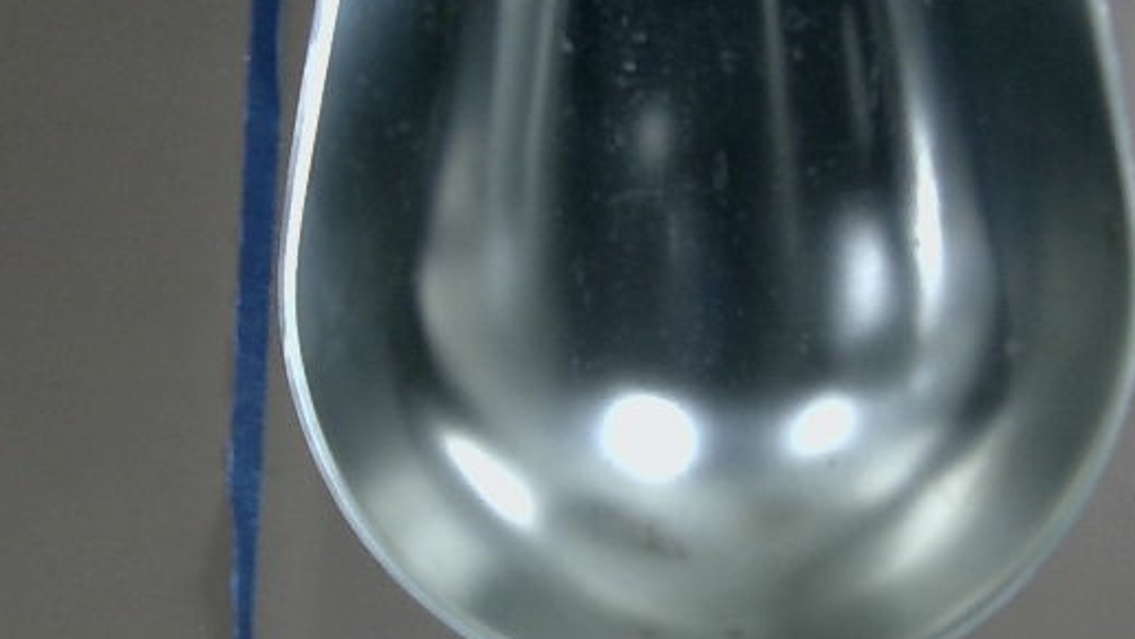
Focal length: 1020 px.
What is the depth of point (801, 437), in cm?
15.6
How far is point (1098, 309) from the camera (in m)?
0.159
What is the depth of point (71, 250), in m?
0.289
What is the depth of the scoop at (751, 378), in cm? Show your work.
Real size ≈ 12.5 cm
Edges: (292, 378), (1131, 378)
Size in the image = 1131 − 292 = 839 px
Depth = focal length × real size / size in the image = 1020 × 12.5 / 839 = 15.2 cm
